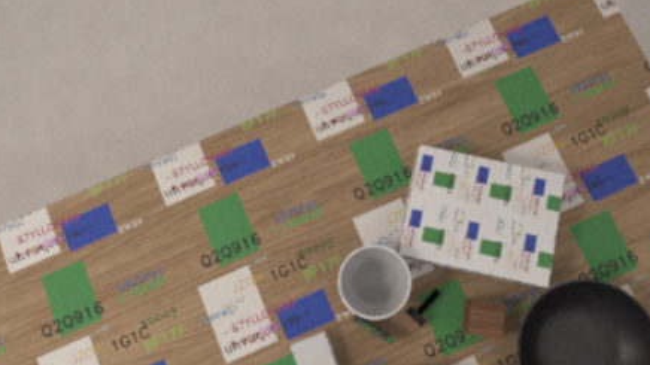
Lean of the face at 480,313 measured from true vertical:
90°
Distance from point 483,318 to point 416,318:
9 cm
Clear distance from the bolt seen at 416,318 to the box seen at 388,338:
4 cm
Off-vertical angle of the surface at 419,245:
90°
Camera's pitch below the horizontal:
80°
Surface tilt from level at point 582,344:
0°
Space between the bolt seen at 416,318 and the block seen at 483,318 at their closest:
3 cm
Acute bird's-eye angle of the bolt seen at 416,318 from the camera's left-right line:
47°
